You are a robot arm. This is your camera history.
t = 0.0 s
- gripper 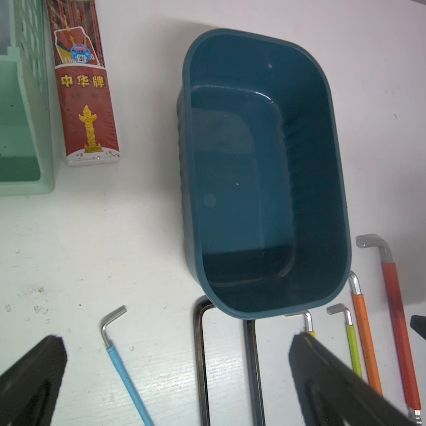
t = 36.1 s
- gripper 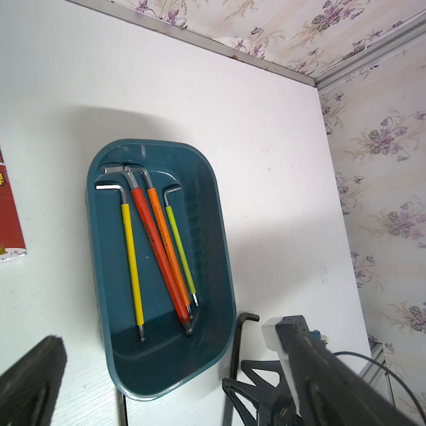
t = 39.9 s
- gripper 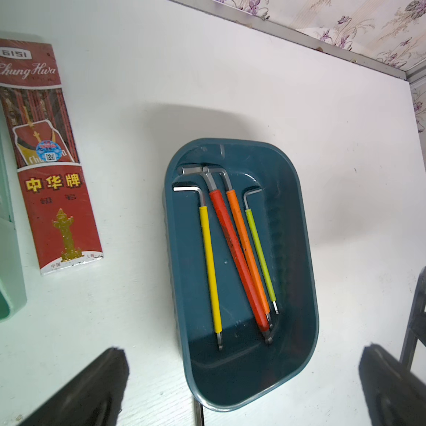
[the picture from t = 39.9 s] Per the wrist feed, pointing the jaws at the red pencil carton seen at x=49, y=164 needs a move up.
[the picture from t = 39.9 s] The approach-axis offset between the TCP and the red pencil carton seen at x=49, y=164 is 15.4 cm.
